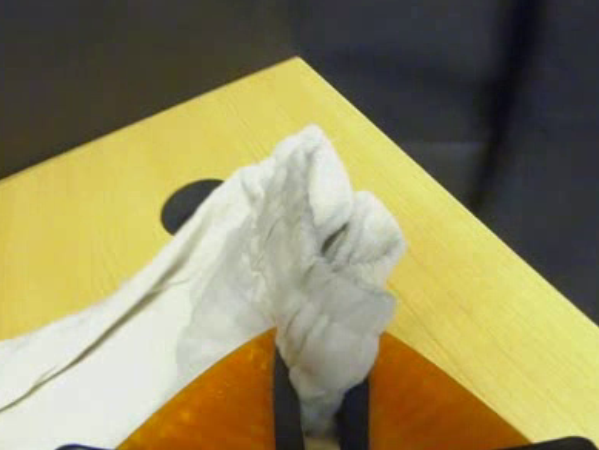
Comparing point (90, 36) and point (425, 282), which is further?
point (90, 36)

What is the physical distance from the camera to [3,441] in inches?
8.92

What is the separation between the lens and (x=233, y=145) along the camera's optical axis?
1.241ft

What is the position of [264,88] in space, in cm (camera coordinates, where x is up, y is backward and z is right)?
(13.4, -41.6, -3.1)

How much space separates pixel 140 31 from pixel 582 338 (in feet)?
1.198

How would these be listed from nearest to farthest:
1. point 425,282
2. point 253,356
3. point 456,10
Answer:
point 253,356 < point 425,282 < point 456,10

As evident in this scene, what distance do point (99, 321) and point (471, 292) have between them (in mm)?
208

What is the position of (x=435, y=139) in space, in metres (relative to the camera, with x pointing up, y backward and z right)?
(0.100, -0.511, 0.147)

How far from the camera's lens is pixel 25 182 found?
39.5 cm

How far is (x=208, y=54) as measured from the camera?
38.3 cm

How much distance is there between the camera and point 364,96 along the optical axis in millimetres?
471

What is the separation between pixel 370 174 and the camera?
1.045ft

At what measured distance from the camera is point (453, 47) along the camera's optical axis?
41.8cm

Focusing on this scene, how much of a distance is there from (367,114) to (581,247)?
0.979ft

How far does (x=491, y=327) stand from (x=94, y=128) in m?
0.353

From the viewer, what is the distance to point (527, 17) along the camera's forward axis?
369 millimetres

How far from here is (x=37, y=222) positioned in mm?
357

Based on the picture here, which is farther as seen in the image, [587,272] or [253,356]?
[587,272]

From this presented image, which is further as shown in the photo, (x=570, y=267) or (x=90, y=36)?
(x=570, y=267)

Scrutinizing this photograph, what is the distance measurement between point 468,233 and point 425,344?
0.258 feet

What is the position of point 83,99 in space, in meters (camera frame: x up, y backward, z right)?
(0.108, -0.363, -0.177)

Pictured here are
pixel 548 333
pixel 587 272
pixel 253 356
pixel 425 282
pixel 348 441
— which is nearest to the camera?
pixel 348 441

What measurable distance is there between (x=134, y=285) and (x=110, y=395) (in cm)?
7.7
